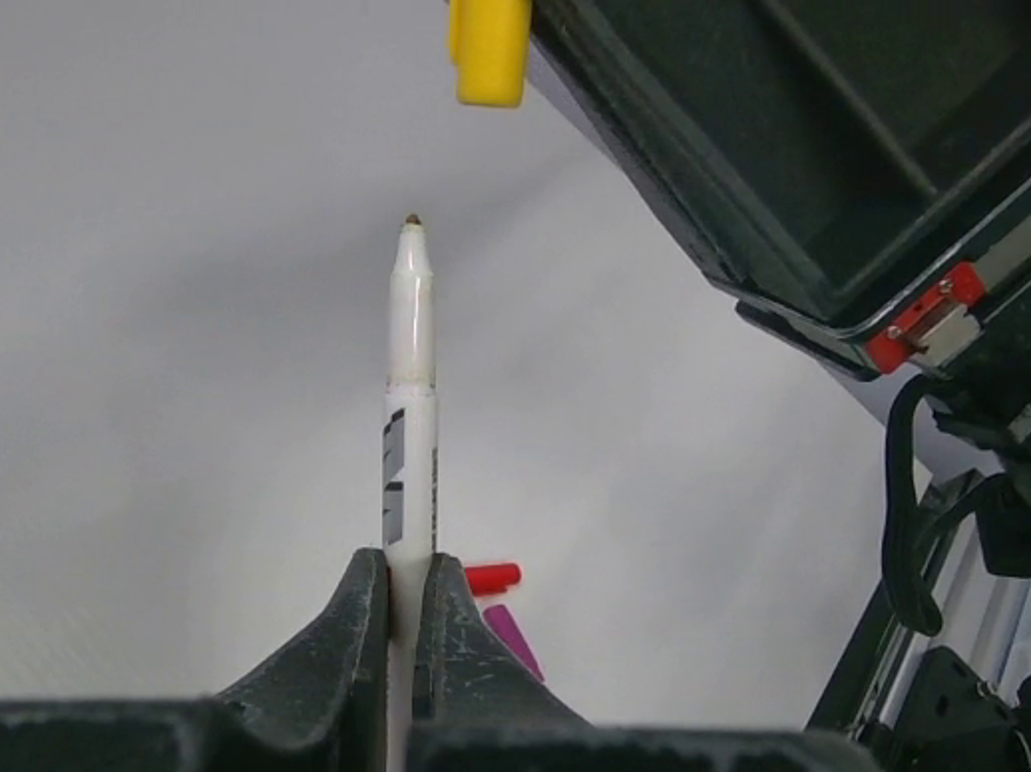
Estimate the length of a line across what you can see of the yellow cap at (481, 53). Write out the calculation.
Real span ≈ 1.2 cm
Edges: (450, 53), (526, 53)
Span in the image = 526 − 450 = 76 px
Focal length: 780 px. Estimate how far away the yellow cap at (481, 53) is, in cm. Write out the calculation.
Distance = focal length × real span ÷ span in the image = 780 × 1.2 ÷ 76 = 12.3 cm
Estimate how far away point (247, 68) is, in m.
0.49
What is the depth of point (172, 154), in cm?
43.2
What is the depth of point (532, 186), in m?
0.55
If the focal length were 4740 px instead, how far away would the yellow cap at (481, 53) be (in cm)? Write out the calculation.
Distance = focal length × real span ÷ span in the image = 4740 × 1.2 ÷ 76 = 74.8 cm
